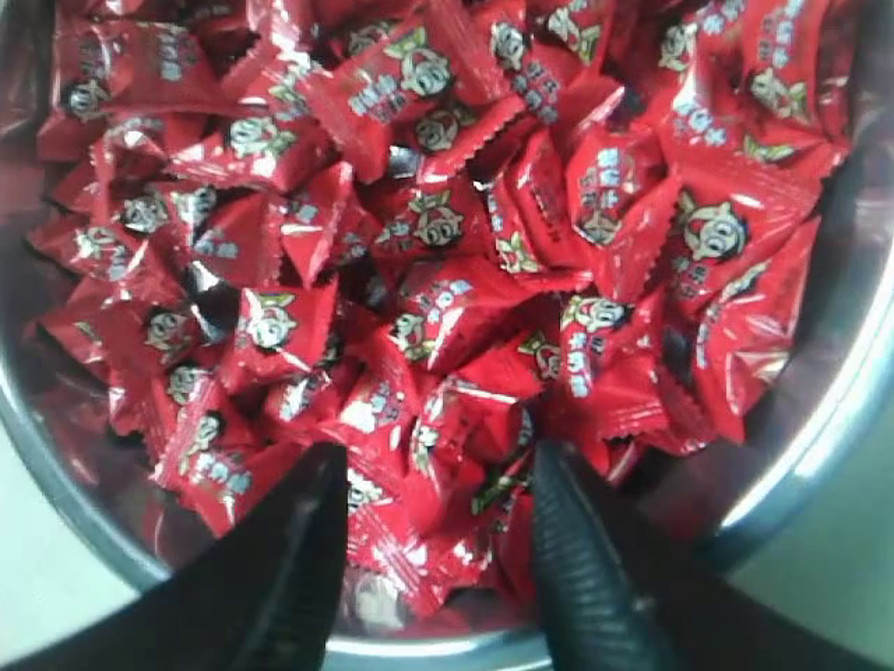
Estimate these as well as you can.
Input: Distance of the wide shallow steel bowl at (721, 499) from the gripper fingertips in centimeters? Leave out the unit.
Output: 5.2
